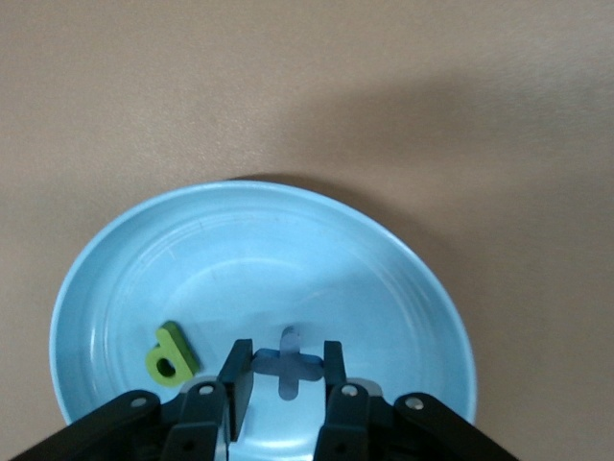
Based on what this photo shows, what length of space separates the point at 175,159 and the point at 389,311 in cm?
12.5

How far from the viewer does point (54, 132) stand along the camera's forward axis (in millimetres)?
178

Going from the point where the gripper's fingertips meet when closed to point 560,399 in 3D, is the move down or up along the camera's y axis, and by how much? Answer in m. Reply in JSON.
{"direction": "down", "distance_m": 0.021}

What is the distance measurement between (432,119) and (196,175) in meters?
0.11

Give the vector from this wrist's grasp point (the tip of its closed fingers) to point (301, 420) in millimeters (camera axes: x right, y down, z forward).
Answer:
(6, 37, 34)

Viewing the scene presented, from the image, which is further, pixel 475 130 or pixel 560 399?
pixel 560 399

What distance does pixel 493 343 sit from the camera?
18.2 centimetres

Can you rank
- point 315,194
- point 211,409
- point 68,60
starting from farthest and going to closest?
1. point 68,60
2. point 315,194
3. point 211,409

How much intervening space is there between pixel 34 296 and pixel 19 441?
10.3 centimetres

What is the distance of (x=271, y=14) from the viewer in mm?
156

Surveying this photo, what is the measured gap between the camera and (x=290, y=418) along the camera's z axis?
0.653 ft

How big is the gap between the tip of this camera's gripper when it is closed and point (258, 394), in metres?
0.04

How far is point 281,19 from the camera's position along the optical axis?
0.16 metres

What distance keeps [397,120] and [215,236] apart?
9.8cm

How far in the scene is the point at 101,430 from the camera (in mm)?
96

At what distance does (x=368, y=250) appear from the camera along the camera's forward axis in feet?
0.54

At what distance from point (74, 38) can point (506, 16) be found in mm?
186

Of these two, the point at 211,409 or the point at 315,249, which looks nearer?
the point at 211,409

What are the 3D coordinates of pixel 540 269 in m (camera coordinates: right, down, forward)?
(0.107, 0.016, 0.171)

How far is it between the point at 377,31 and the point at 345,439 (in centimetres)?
15.0

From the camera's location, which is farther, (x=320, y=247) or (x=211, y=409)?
(x=320, y=247)

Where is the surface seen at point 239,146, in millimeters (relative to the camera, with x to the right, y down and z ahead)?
(-32, -40, 171)

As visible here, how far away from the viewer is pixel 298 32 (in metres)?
0.16

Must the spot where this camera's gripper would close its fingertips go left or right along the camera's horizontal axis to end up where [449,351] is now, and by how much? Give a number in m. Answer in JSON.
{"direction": "right", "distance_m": 0.072}

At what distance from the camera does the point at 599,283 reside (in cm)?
17.0

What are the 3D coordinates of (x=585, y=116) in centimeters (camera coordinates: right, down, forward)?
(11.5, -4.9, 15.3)

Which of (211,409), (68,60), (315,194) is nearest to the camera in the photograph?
(211,409)
